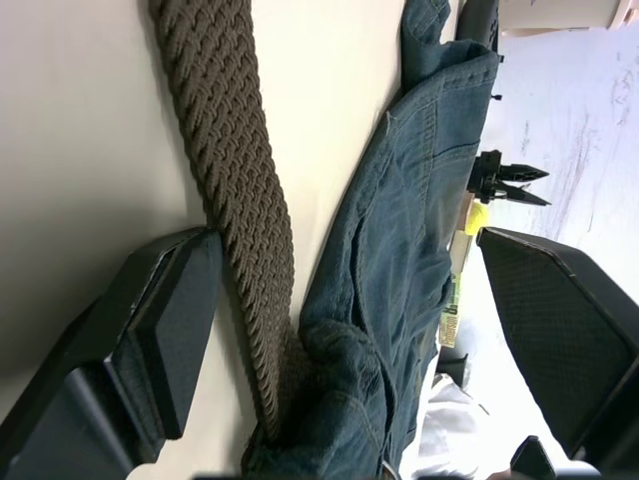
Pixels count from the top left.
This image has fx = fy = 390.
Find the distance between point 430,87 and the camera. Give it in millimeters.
229 millimeters
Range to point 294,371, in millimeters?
155 millimeters
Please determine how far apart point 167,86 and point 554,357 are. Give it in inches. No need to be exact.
4 inches
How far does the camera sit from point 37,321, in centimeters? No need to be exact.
7 centimeters
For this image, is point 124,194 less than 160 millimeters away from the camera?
Yep
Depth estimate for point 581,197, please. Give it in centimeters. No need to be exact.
85 centimeters
